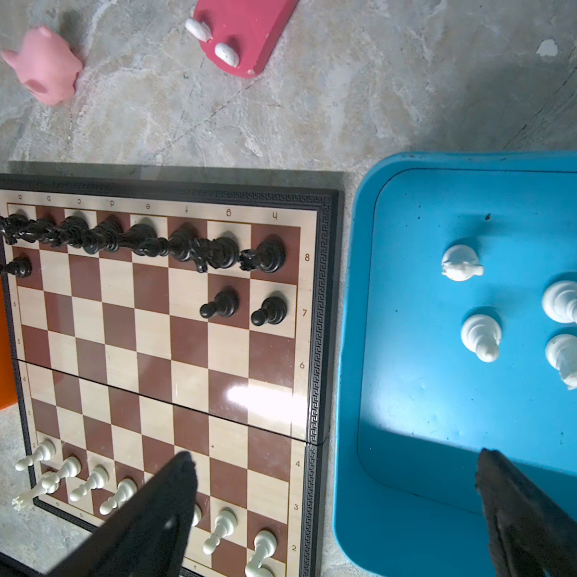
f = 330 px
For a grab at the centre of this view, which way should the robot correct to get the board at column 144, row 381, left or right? left
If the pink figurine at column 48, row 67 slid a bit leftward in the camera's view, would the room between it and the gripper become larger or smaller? larger
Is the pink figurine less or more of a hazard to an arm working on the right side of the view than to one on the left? less
